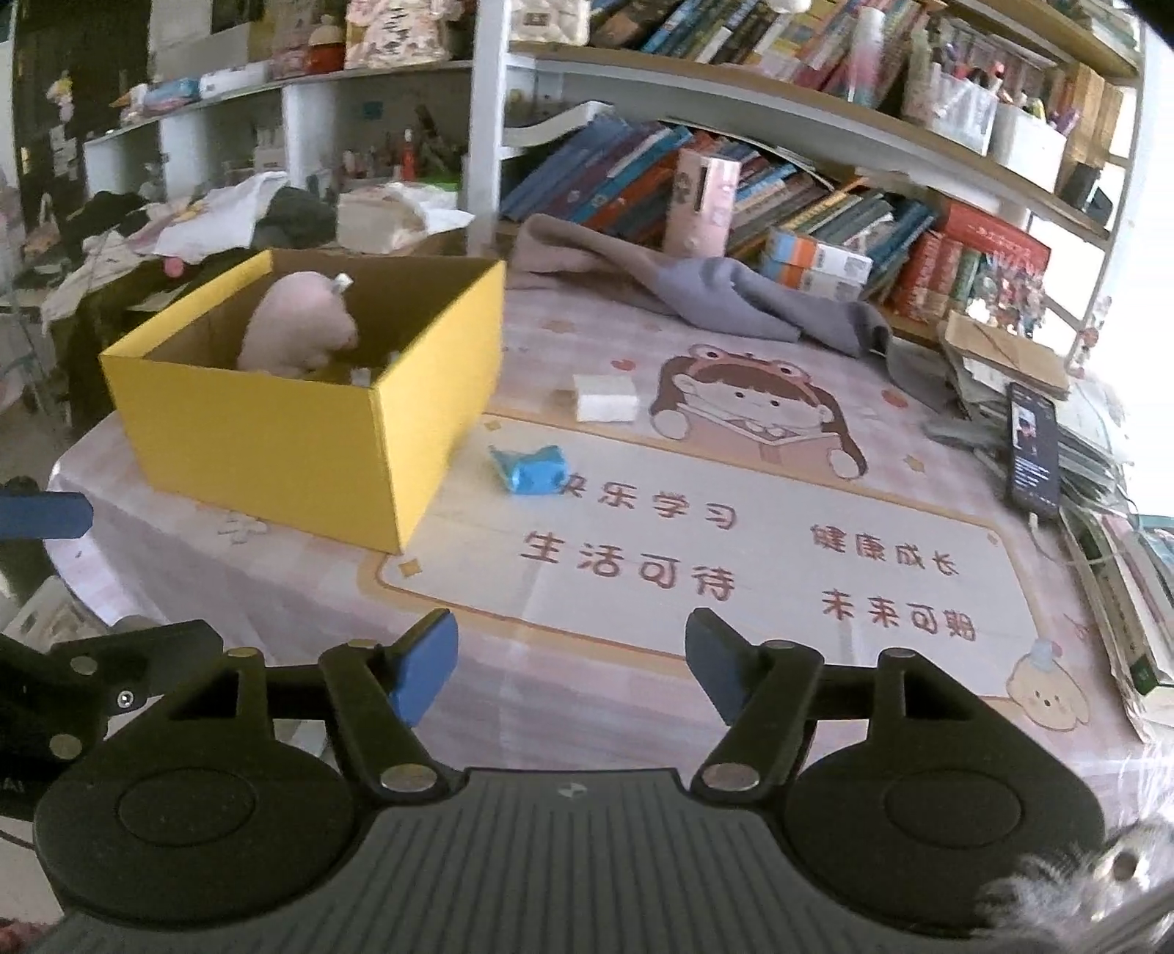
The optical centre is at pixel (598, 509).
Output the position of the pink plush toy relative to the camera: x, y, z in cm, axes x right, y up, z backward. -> (-20.6, 11.7, -36.7)
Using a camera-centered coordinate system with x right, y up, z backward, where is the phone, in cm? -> (49.6, 4.3, -42.8)
